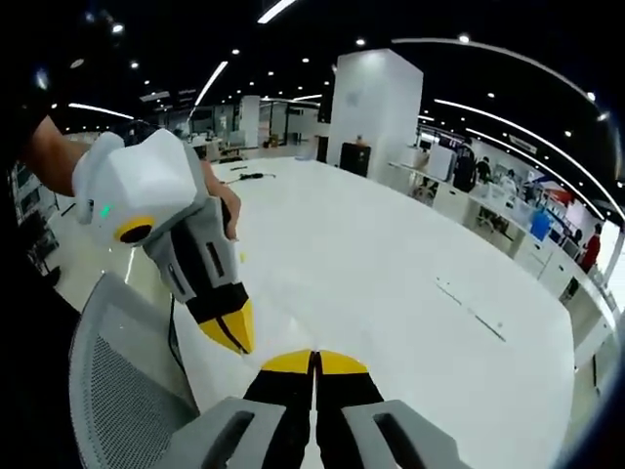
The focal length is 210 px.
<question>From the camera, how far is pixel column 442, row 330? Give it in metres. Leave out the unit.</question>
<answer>0.347</answer>
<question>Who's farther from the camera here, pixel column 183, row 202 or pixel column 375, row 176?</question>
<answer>pixel column 375, row 176</answer>
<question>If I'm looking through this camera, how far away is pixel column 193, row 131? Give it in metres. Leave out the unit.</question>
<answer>4.840</answer>
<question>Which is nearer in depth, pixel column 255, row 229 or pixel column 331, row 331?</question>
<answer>pixel column 331, row 331</answer>
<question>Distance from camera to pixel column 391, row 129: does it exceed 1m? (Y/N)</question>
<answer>Y.</answer>
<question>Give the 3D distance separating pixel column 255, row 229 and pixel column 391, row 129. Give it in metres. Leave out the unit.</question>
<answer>2.636</answer>
